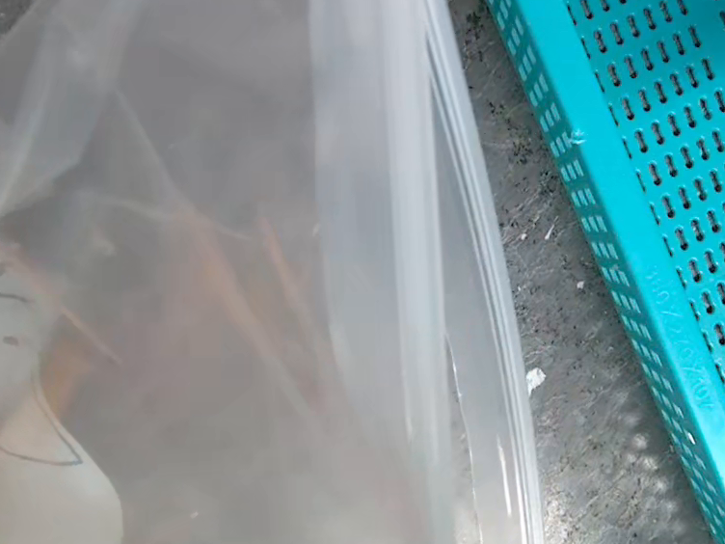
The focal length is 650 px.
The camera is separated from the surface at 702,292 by 276 millimeters.
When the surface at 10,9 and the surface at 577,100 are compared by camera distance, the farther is the surface at 10,9.
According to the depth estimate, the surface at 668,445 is 276 millimeters from the camera.
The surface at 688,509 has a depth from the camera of 276 millimeters.
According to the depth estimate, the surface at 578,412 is 275 millimeters from the camera.
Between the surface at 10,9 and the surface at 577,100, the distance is 217 millimeters.
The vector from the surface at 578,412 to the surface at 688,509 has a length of 70 millimeters.
